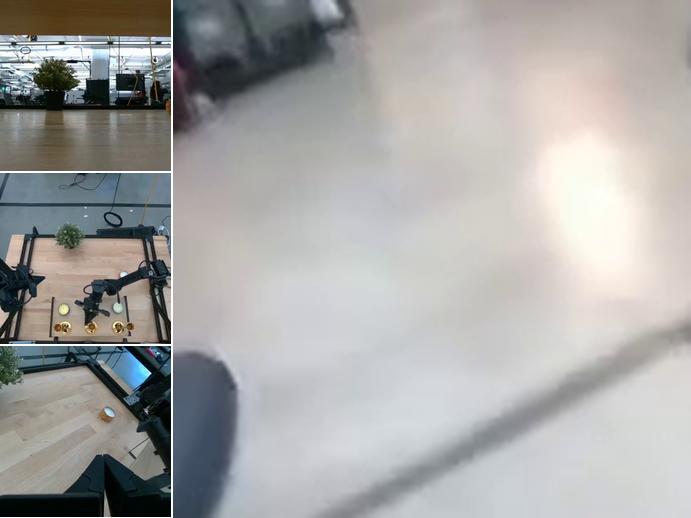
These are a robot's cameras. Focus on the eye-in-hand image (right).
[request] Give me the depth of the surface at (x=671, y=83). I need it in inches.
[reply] 154.8 in.
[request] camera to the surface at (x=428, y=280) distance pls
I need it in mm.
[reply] 2965 mm.
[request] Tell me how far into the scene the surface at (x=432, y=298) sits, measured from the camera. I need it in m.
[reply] 2.837 m.
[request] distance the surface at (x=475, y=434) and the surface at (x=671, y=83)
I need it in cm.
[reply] 204.2 cm.
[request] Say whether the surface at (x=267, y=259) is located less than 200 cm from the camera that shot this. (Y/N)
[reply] N.
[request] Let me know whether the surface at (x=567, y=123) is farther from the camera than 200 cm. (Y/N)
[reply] Y.
